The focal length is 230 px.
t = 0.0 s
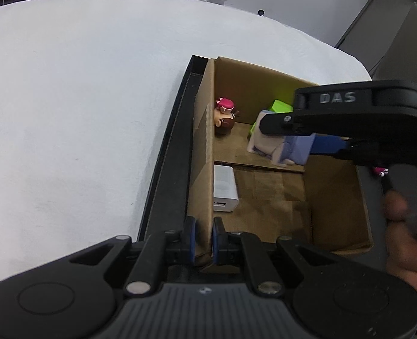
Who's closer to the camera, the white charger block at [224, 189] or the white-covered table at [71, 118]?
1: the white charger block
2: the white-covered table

1

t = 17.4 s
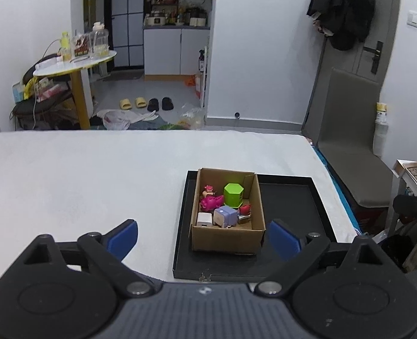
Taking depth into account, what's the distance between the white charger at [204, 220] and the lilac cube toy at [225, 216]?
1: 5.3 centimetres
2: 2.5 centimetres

1

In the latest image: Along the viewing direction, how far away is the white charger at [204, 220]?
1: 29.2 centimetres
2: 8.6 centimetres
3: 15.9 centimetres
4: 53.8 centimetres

4

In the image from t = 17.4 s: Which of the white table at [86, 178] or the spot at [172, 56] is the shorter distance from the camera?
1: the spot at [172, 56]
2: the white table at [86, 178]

2

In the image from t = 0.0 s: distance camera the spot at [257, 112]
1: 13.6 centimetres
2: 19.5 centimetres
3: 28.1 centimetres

3

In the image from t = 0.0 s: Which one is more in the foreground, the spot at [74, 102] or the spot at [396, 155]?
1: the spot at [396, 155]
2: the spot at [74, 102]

1

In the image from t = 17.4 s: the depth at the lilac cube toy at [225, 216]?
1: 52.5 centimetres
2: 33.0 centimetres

1

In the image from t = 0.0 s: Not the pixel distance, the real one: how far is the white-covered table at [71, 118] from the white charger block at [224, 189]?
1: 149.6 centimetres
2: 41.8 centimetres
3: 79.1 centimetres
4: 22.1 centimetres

4

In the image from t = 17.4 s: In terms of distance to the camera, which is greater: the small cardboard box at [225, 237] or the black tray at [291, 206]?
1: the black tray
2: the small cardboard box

1

